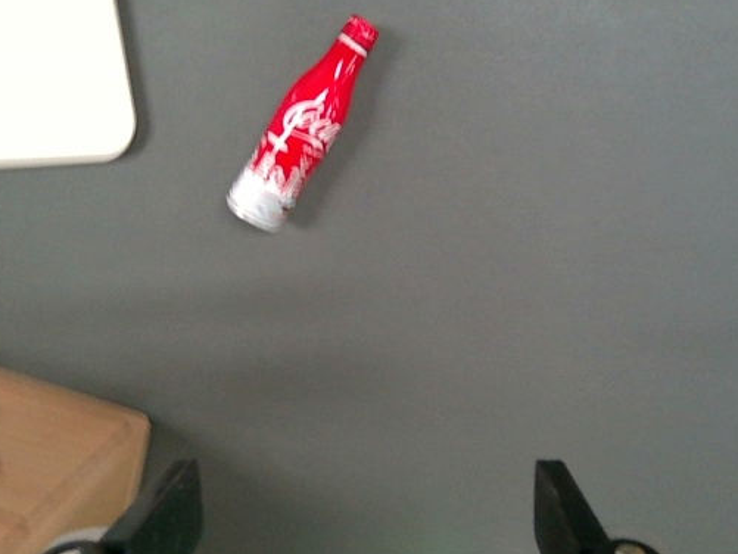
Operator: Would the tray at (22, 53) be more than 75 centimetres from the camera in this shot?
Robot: no
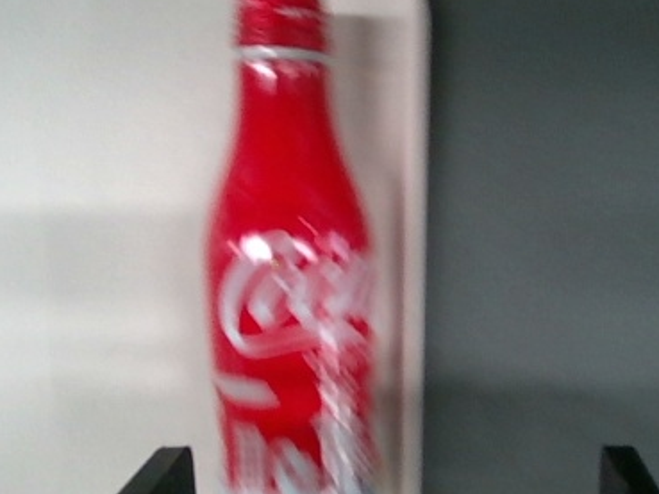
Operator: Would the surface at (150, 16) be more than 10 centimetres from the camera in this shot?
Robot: yes
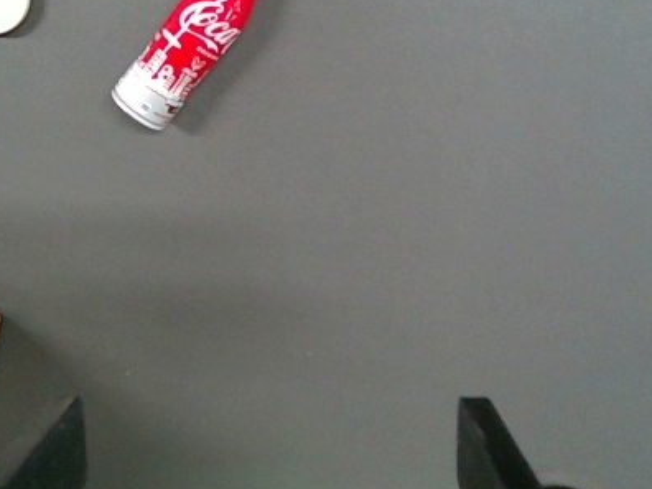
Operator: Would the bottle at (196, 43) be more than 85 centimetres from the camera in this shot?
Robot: no
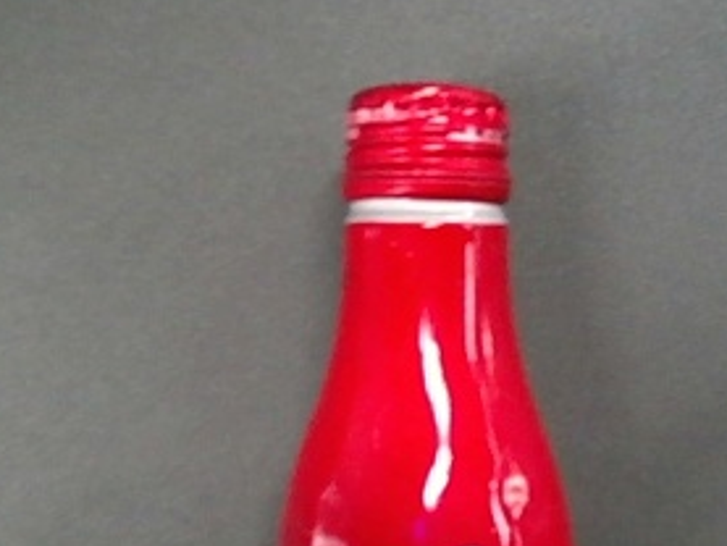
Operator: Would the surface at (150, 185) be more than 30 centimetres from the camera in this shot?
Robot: no
